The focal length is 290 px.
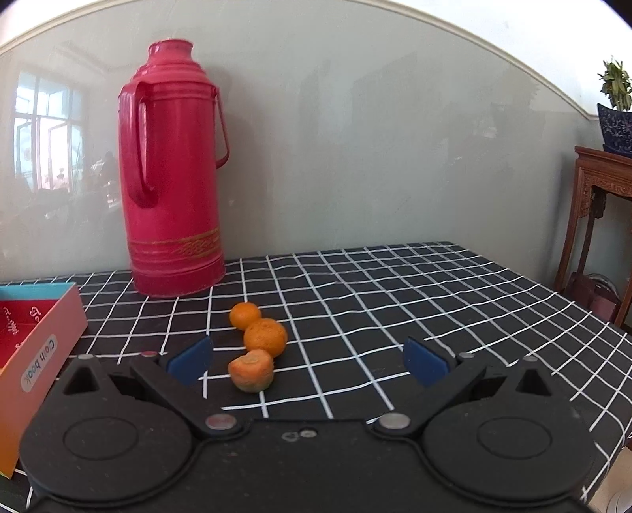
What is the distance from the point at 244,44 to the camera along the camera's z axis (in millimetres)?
392

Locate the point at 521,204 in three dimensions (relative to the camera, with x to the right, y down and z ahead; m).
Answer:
(0.628, -0.187, 0.686)

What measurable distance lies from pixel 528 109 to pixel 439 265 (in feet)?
2.08

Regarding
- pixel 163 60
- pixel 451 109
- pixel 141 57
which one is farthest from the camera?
pixel 451 109

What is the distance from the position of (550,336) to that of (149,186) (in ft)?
1.69

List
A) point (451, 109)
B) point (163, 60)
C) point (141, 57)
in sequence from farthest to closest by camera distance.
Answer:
point (451, 109) → point (141, 57) → point (163, 60)

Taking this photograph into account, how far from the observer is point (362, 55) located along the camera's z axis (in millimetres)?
448

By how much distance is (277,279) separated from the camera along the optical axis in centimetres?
42.0

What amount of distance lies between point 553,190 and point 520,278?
632 millimetres

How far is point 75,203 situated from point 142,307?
277mm

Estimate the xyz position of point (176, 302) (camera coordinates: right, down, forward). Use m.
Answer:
(-0.170, 0.044, 0.349)

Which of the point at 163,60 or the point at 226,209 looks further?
the point at 226,209

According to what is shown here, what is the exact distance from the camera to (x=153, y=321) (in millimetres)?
305

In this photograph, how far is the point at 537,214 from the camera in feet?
2.38

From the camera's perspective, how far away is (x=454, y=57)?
487 mm

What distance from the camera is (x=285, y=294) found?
378 millimetres

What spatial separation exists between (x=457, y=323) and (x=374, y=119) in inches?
15.78

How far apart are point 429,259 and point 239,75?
0.47 meters

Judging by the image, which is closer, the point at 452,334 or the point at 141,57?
the point at 452,334

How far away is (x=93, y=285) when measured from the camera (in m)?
0.38

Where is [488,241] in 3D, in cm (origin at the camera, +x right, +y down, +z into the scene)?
(48.2, -7.2, 68.2)

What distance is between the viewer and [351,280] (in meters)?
0.42

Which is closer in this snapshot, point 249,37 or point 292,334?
point 292,334
